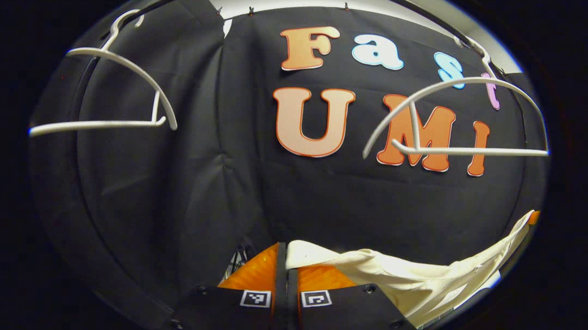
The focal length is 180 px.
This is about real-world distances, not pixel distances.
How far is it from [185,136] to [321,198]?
0.62m

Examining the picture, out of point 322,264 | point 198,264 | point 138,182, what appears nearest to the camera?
point 322,264

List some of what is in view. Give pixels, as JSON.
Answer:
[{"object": "white hanger", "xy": [456, 119]}, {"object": "cream garment", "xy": [418, 279]}]

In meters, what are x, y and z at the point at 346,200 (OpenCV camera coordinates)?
(0.230, 0.172, 0.713)

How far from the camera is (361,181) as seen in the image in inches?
26.73

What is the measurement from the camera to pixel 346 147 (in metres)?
0.66

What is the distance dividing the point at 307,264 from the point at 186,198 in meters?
0.62

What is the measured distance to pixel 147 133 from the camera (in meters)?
0.38

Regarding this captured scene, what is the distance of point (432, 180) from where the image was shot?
59.2cm

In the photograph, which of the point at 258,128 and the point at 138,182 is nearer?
the point at 138,182

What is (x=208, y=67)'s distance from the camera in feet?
1.89

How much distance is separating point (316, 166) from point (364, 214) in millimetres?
331

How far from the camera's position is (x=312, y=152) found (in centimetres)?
69.1

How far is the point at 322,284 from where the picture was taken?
8.1 cm

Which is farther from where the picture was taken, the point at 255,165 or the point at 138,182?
the point at 255,165

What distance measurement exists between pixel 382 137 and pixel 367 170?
6.43 inches

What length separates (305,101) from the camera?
0.65m

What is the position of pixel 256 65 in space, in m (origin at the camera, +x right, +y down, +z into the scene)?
(-0.168, -0.526, 0.670)
